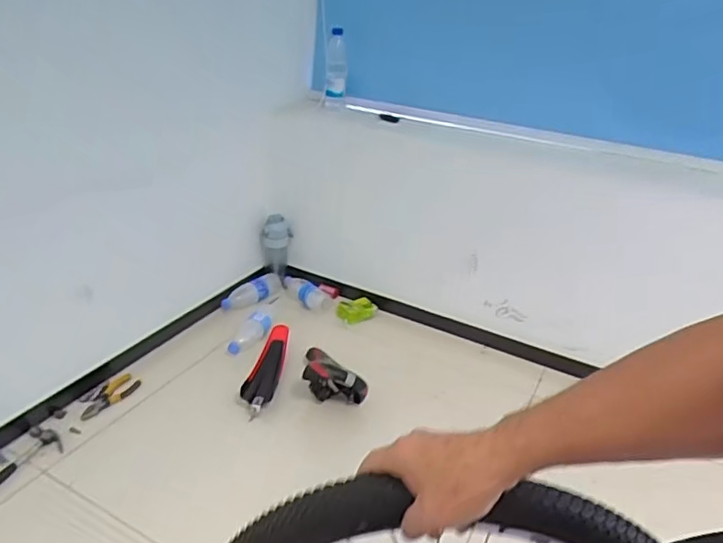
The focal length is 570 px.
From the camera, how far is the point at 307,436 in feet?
4.342

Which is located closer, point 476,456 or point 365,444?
point 476,456

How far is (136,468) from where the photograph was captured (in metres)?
1.150

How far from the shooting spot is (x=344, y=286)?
1.764 meters

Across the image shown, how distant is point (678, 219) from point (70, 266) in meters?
1.455

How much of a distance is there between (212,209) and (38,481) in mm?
776

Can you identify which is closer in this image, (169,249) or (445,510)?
(445,510)

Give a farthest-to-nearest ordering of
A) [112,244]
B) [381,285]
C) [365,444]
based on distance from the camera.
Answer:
[381,285]
[112,244]
[365,444]

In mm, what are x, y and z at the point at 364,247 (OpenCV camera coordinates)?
(9, -71, 1679)

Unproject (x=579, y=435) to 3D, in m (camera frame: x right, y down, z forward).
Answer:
(0.160, 0.121, 0.421)

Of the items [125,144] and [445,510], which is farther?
[125,144]

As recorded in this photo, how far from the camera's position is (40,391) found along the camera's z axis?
126.2cm

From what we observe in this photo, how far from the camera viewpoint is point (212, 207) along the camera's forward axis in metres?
1.572

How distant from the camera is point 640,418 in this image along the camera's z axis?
40.6 centimetres

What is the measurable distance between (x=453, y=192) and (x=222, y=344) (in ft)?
2.342

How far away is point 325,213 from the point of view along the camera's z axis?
5.419ft

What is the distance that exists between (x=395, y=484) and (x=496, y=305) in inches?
45.39

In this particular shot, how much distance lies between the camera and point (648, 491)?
529 mm

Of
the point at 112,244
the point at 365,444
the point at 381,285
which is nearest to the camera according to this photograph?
the point at 365,444

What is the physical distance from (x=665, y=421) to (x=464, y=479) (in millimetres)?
153

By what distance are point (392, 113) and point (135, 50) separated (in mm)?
634

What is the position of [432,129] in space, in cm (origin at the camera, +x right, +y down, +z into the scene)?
(18.1, -36.0, 145.4)

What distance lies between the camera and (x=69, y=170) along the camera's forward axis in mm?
1343
